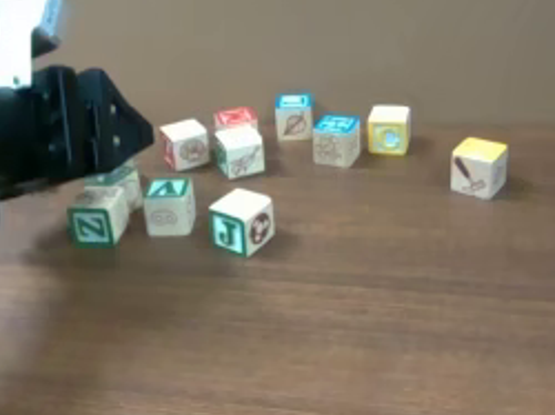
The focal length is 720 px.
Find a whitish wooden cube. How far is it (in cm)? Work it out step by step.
Position in the image: (240, 216)
Edge pixels: (241, 189), (241, 254)
Size in pixels = 254 - 189 = 65 px
True size ≈ 4.2 cm
Distance = focal length · true size / size in pixels = 720 · 4.2 / 65 = 46.5 cm
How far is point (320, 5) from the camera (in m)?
0.599
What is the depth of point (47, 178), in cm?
43.6
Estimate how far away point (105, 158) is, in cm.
44.0
